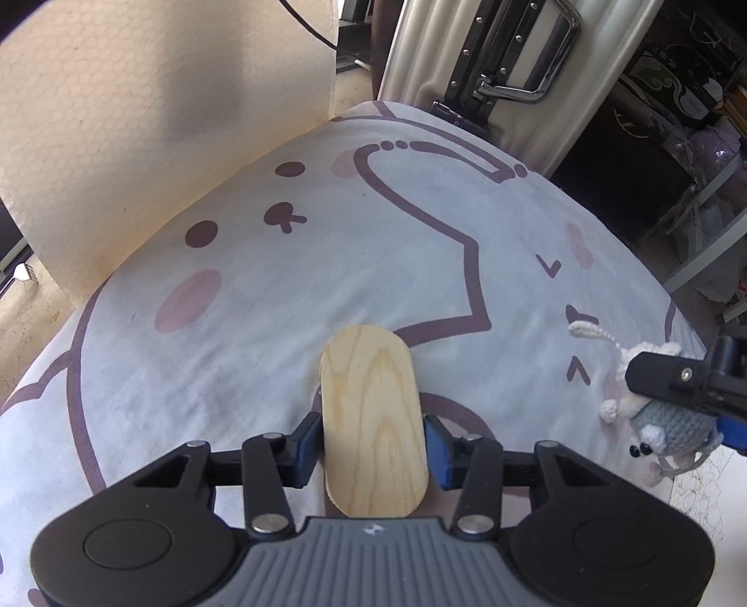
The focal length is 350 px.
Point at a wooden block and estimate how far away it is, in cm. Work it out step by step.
Location: (374, 441)
Edge pixels: (323, 425), (421, 418)
Span in pixels = √((421 − 323)² + (425 − 418)²) = 98 px
Real span ≈ 4.0 cm
Distance from the camera = focal length × real span / span in pixels = 350 × 4.0 / 98 = 14.3 cm
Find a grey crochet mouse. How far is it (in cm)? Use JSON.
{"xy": [665, 428], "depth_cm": 10.5}
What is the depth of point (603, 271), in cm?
25.3
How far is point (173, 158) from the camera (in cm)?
19.8
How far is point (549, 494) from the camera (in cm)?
6.6
